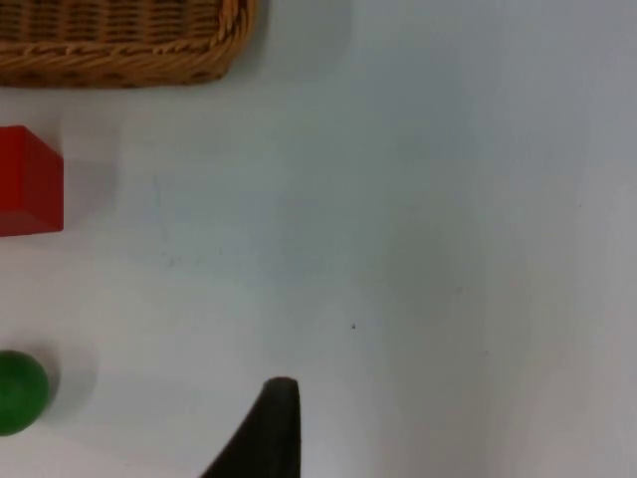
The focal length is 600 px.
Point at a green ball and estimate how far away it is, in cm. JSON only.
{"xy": [23, 375], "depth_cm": 32.2}
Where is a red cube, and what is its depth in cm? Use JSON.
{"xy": [32, 168], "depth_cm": 34.0}
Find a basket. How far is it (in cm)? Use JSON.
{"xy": [76, 44], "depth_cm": 32.3}
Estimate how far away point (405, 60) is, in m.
0.392
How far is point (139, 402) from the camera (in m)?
0.345
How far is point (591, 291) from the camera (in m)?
0.352
